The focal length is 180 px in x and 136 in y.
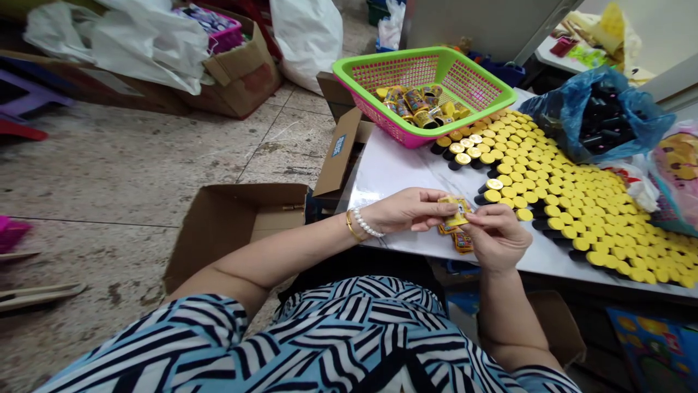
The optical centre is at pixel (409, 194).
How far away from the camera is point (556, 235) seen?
38.9 centimetres

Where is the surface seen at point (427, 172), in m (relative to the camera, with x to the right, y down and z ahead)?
(0.037, -0.062, 0.369)

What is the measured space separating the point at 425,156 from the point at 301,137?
1097mm

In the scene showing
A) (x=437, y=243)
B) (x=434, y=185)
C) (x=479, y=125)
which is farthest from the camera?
(x=479, y=125)

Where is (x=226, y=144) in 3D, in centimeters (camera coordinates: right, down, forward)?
(-106.8, -39.2, 102.9)

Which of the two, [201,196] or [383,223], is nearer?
[383,223]

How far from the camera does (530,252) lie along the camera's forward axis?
1.185ft

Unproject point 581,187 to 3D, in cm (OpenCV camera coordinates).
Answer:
(40.0, -2.1, 40.9)

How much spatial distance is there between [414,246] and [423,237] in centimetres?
2.7

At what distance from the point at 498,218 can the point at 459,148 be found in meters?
0.22

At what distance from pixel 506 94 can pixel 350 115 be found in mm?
576

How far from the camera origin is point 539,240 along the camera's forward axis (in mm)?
376

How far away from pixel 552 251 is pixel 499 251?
0.25m

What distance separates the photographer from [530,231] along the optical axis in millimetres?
380

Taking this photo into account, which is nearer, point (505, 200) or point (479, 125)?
point (505, 200)

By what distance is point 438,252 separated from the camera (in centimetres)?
30.4

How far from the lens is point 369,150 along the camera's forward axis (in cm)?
35.7

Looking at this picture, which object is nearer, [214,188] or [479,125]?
[479,125]

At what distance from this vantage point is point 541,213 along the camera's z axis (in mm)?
392

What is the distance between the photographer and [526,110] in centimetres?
50.2

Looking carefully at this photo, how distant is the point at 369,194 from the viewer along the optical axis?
0.32m

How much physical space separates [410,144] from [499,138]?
22.0 cm

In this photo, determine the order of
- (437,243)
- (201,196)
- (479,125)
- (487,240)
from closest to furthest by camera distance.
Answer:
(487,240)
(437,243)
(479,125)
(201,196)
